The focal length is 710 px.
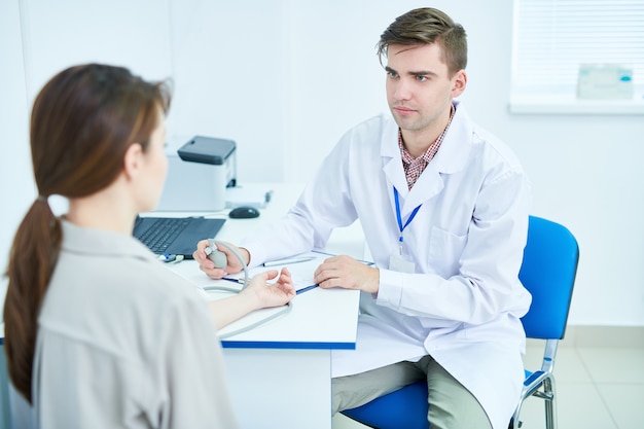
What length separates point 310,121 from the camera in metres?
3.01

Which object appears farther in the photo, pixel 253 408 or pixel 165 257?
pixel 165 257

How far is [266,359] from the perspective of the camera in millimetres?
1410

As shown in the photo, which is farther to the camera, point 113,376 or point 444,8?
point 444,8

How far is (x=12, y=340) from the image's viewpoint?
101cm

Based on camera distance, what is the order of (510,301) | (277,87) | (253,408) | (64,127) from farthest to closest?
(277,87)
(510,301)
(253,408)
(64,127)

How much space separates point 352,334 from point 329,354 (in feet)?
0.23

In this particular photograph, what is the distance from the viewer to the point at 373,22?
9.43 ft

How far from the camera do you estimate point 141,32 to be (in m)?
2.51

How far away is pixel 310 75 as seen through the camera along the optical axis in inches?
116

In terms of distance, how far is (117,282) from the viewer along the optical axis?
944 millimetres

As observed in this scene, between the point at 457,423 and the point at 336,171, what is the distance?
77 cm

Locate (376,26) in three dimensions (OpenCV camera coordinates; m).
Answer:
(0.22, -0.77, 2.88)

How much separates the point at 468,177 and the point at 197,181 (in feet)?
3.05

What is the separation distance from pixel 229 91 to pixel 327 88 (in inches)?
17.0

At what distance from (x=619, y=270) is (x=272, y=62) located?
1.71 m

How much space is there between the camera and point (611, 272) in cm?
303

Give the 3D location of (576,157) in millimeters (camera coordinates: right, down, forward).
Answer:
(1057, -235, 2928)

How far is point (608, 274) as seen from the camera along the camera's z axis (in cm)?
303

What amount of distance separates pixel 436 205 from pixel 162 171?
89cm

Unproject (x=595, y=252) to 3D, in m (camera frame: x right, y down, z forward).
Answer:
(1.17, 0.16, 3.02)

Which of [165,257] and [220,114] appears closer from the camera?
[165,257]

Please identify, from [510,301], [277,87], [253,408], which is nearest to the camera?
[253,408]
